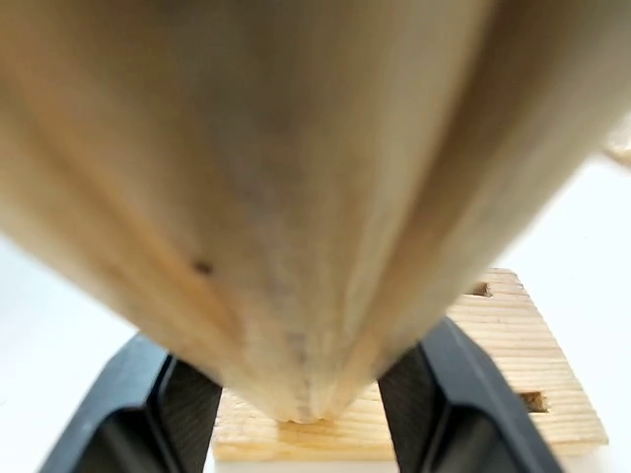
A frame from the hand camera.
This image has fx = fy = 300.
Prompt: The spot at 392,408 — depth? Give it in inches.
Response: 2.9 in

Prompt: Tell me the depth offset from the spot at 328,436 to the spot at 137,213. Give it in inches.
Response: -2.4 in

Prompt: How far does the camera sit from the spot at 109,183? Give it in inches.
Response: 1.6 in

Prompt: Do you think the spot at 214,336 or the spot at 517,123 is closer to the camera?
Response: the spot at 517,123

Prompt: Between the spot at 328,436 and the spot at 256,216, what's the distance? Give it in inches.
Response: 3.7 in

